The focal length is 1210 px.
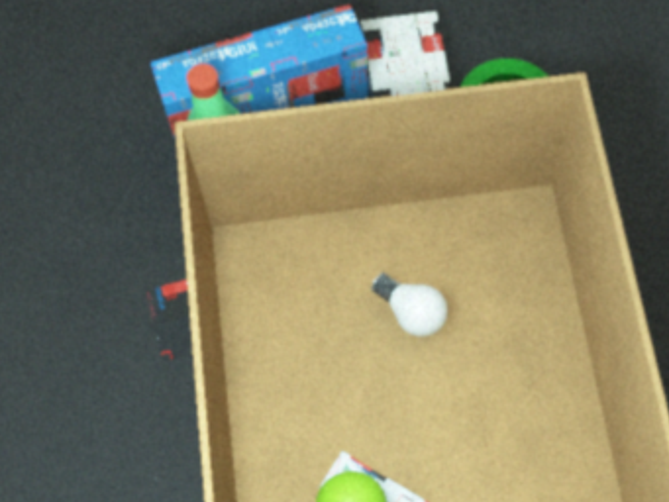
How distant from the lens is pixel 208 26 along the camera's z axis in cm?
147.7

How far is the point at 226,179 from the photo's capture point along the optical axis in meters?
1.264

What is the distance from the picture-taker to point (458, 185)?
1.338 meters

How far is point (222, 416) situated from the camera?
1.190 metres

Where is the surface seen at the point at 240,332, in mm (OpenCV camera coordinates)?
(-102, 88, 1303)

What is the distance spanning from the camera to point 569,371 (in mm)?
1269

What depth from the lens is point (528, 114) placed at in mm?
1218

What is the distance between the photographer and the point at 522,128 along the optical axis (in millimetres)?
1241

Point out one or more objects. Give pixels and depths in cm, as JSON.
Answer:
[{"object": "bulb", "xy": [412, 304], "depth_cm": 125.2}, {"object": "card", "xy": [171, 318], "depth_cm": 131.6}]

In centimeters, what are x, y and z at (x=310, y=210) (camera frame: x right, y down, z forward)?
(-2.6, -4.5, 135.1)

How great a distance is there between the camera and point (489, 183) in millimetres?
1343

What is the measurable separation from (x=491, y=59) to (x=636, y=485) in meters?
0.554

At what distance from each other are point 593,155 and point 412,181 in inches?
9.17
